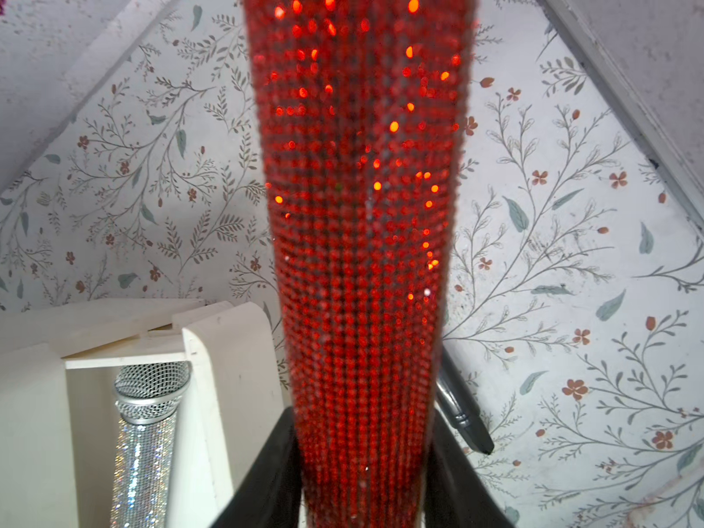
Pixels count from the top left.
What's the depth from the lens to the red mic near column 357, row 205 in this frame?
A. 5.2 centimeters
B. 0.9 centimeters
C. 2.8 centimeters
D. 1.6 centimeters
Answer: A. 5.2 centimeters
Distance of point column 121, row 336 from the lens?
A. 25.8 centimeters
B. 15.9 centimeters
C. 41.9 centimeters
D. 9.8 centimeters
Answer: A. 25.8 centimeters
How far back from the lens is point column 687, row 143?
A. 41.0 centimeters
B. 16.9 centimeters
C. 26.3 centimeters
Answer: C. 26.3 centimeters
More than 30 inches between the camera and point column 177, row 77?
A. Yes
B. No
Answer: B. No
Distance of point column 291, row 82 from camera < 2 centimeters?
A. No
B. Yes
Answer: A. No
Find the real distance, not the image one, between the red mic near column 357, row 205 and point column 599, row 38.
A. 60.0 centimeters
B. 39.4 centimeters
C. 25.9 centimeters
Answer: B. 39.4 centimeters
